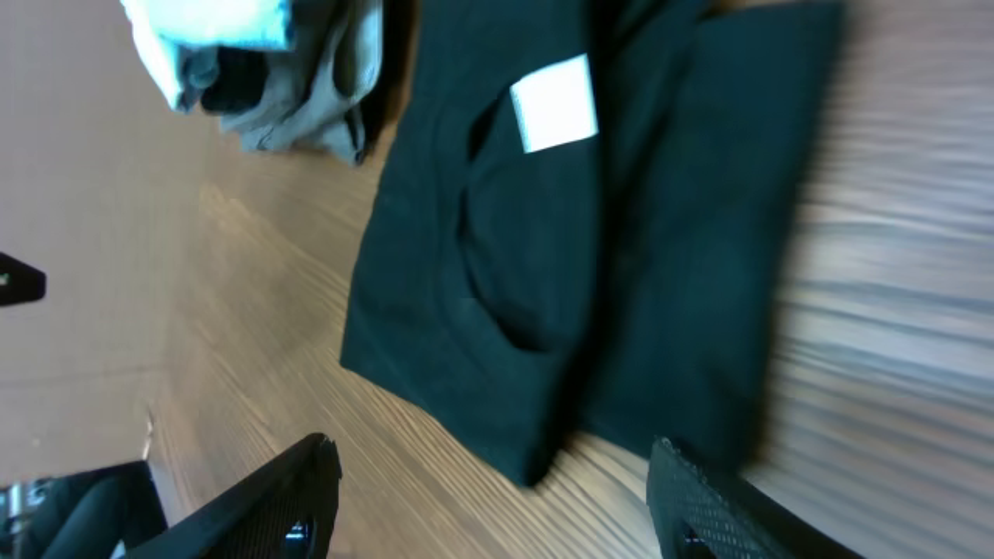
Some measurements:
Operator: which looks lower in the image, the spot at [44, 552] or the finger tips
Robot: In the image, the spot at [44, 552] appears lower than the finger tips.
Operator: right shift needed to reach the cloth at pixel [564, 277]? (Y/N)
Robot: Y.
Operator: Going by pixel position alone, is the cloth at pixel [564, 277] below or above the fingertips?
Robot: The cloth at pixel [564, 277] appears above the fingertips in the shot.
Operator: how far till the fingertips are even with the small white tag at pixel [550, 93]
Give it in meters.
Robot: 0.126 meters.
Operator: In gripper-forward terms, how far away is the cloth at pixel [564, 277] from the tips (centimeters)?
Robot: I'd say 9.3 centimeters.
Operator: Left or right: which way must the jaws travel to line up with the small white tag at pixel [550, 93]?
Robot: Looks like right.
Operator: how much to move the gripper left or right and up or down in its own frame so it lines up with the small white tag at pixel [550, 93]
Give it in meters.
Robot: It's 0.021 meters right and 0.056 meters up.
